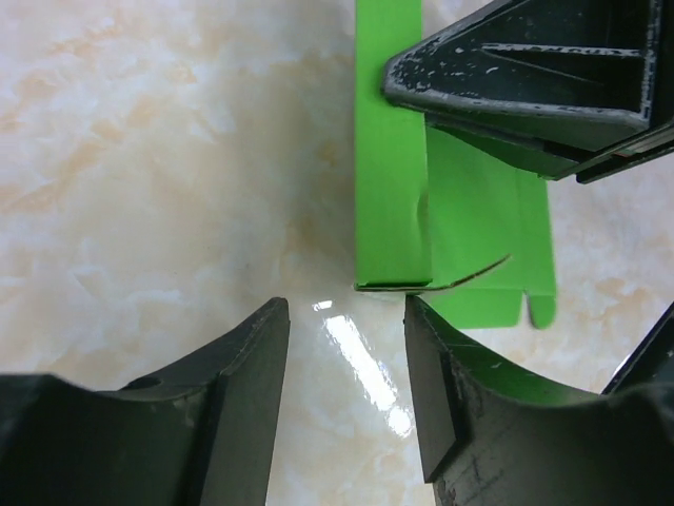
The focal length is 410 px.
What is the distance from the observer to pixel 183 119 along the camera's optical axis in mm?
191

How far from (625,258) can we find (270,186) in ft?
0.835

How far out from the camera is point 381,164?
0.433ft

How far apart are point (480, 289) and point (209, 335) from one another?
0.488 ft

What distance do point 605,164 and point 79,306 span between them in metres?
0.210

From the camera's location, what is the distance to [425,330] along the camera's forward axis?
0.111 meters

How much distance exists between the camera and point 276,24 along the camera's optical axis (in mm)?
222

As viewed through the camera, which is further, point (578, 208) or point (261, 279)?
point (578, 208)

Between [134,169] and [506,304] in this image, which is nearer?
[134,169]

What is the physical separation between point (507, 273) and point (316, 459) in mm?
147

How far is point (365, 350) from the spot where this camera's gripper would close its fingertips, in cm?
6.0

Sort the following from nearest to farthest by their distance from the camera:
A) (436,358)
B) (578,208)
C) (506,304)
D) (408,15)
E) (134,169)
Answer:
(436,358) < (408,15) < (134,169) < (506,304) < (578,208)

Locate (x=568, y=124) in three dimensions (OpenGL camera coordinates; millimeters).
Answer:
(71, 41, -128)

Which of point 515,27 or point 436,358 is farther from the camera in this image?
point 515,27

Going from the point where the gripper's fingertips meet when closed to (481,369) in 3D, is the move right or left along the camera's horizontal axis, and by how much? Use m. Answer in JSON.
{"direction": "right", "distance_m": 0.027}

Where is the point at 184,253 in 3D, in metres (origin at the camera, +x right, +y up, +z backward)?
(-0.069, 0.000, -0.179)

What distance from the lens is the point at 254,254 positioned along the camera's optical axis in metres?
0.190

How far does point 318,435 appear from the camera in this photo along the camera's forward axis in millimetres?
184

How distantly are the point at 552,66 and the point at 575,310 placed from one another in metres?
0.178

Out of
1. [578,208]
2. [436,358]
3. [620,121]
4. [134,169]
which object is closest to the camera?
[436,358]

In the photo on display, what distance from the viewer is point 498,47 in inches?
5.29

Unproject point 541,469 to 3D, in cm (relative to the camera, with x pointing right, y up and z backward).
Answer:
(2.6, -2.8, -5.2)

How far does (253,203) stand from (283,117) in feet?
0.166

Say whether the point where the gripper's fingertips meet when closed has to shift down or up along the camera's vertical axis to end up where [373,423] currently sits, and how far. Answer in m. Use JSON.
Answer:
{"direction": "down", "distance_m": 0.061}

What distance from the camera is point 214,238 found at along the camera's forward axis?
185 mm

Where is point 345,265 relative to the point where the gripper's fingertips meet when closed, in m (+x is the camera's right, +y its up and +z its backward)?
(0.001, 0.013, -0.057)

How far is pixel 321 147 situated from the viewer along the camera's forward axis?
216 mm
